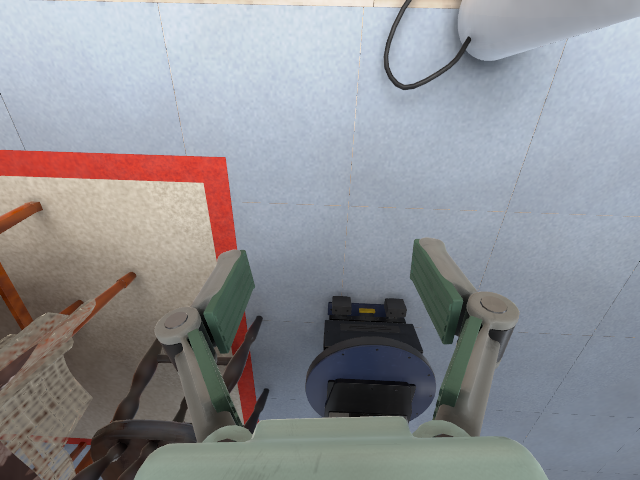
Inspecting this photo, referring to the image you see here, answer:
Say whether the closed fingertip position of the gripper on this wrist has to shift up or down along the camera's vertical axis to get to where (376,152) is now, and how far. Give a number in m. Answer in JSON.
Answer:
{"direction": "up", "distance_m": 0.271}

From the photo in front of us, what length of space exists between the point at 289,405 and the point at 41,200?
1.305 m

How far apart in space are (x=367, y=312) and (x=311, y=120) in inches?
27.42

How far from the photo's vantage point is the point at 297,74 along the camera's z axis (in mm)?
699

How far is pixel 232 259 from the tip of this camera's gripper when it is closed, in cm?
4.8

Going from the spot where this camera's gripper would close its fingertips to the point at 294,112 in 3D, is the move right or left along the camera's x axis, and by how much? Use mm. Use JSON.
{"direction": "left", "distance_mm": 76}

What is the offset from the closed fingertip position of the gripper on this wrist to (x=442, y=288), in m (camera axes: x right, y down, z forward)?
(0.042, 0.004, -0.034)

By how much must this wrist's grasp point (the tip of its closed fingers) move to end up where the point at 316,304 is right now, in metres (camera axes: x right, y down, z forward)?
(-0.019, 0.237, 0.898)

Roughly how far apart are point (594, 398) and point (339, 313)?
4.234ft

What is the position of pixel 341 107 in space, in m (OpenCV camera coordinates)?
(0.059, -0.365, 0.729)

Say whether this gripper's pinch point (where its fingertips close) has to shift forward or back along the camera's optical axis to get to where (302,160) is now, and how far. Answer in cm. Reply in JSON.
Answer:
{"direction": "forward", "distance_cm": 66.0}

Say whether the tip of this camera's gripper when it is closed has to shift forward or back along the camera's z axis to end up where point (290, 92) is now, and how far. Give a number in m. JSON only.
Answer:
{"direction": "forward", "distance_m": 0.583}

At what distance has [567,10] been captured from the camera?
377mm

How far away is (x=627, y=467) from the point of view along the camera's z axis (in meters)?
1.447

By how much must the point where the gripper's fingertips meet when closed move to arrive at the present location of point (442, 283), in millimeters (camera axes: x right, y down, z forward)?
(42, 2, -34)

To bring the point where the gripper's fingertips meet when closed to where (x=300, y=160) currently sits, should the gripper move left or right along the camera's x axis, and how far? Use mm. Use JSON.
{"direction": "left", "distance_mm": 64}

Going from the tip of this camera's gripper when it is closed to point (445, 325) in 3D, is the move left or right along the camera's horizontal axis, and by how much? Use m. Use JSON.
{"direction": "right", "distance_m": 0.043}

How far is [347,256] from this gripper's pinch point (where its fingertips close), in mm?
805

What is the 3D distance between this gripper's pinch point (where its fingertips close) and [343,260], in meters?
0.812

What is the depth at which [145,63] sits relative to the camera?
70.1cm
